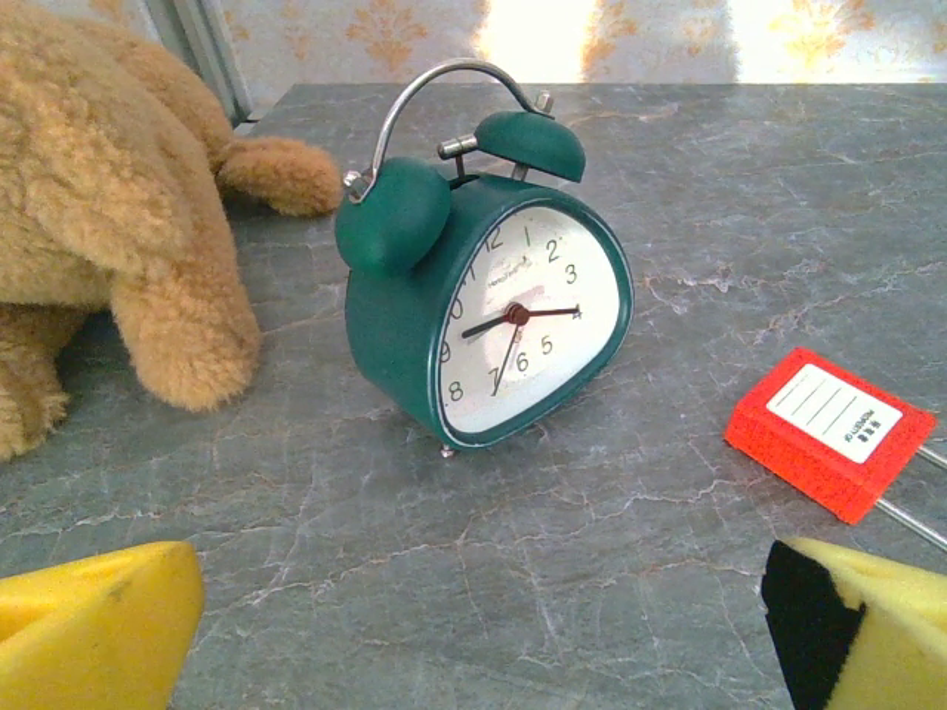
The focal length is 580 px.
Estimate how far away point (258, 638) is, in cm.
16.6
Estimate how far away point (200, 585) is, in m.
0.097
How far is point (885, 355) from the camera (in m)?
0.218
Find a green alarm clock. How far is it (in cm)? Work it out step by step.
Pixel: (491, 295)
Edge pixels: (402, 92), (535, 421)
Size in the image = √((535 − 402)² + (421 − 92)²) = 355 px
Actual size ≈ 10.7 cm
Depth = focal length × actual size ÷ size in the image = 580 × 10.7 ÷ 355 = 17.5 cm
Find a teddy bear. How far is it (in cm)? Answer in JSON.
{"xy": [123, 156], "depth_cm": 17.5}
